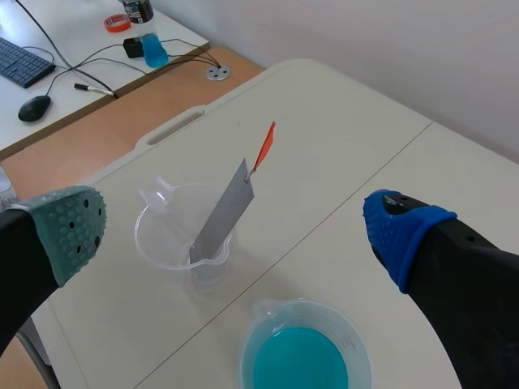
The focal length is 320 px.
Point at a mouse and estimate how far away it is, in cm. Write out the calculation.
Location: (33, 109)
Endpoints: (19, 119), (49, 99)
Apparent size = √((49 − 19)² + (119 − 99)²) = 36 px
Physical size ≈ 9.3 cm
Depth = focal length × physical size / apparent size = 320 × 9.3 / 36 = 82.7 cm
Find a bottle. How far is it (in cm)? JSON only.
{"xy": [141, 20], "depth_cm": 84.1}
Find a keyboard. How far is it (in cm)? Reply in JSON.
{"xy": [22, 66], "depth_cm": 97.0}
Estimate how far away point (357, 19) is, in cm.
60.7
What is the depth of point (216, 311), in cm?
32.4
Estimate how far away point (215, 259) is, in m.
0.292
